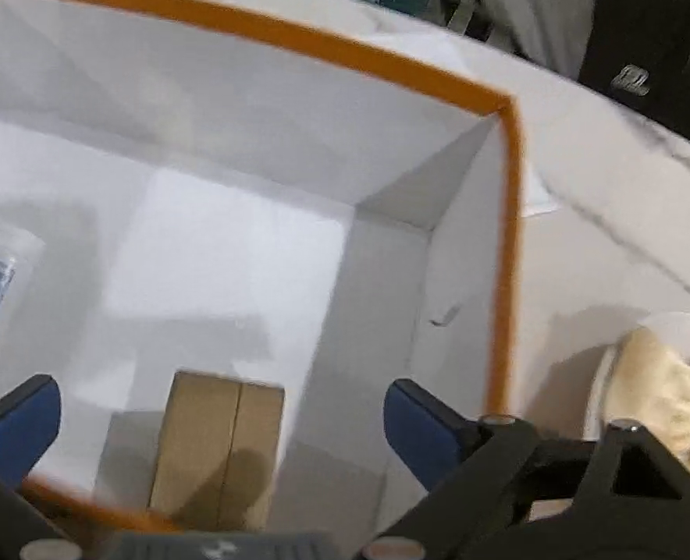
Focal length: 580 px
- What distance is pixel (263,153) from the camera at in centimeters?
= 30.9
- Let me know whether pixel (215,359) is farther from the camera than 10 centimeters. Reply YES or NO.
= YES.
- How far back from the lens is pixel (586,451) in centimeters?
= 8.8
